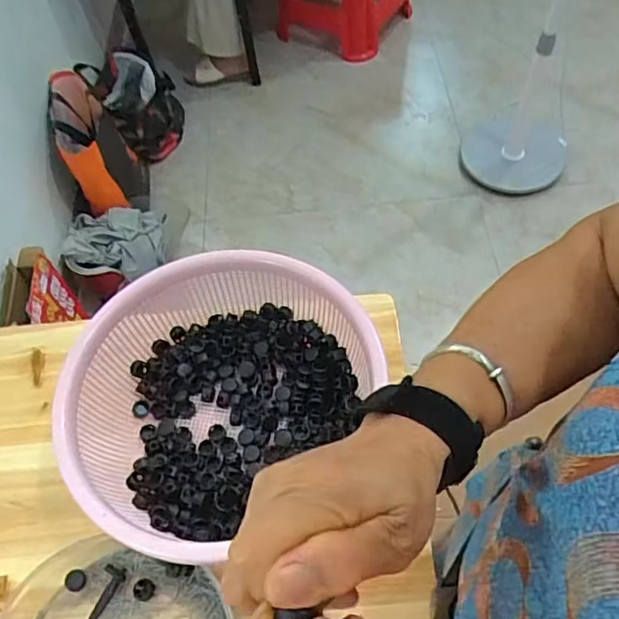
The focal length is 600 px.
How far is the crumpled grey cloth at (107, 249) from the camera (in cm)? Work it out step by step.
Edges: (62, 244), (166, 244)
Real size ≈ 26.7 cm
Apparent size = 166 - 62 = 104 px
Distance = focal length × real size / apparent size = 600 × 26.7 / 104 = 154.0 cm
